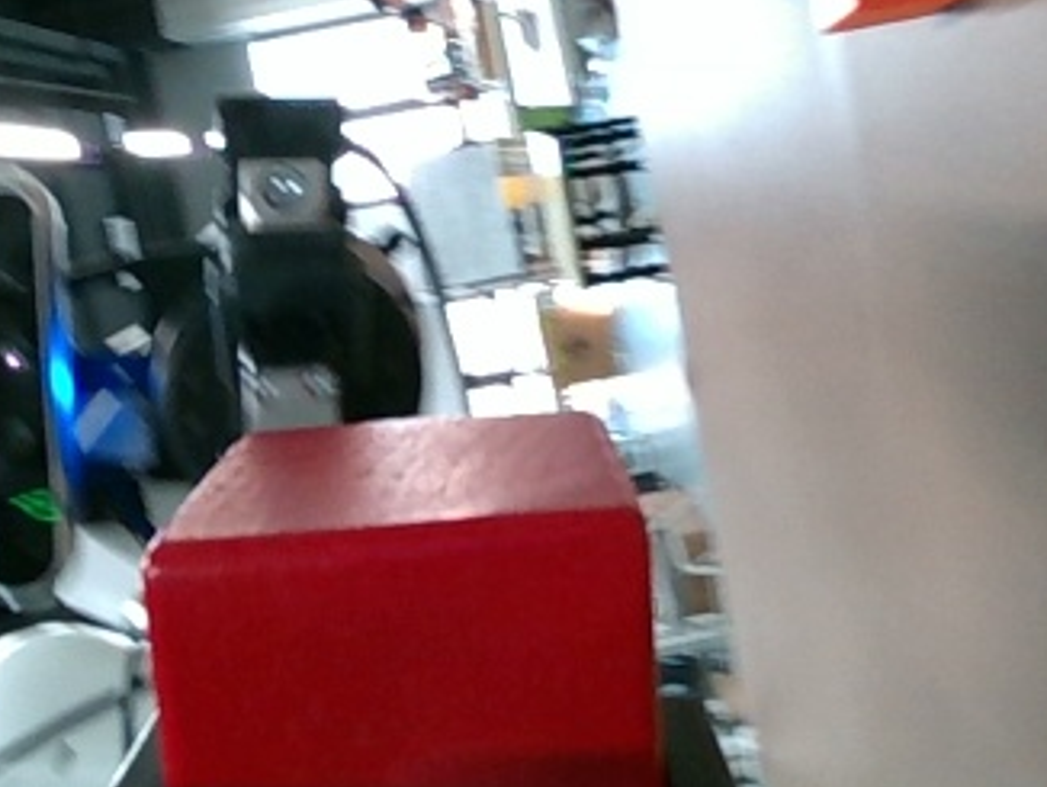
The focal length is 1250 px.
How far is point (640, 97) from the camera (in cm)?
137.1
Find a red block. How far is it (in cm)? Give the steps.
Location: (406, 685)
Opposite edges: (160, 723), (653, 686)
Span in the image = sqrt((653 - 160)**2 + (723 - 686)**2) = 494 px
Real span ~ 4.9 cm
Distance from the camera = focal length * real span / span in the image = 1250 * 4.9 / 494 = 12.4 cm
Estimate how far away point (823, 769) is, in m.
1.07
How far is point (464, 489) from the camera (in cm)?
13.1
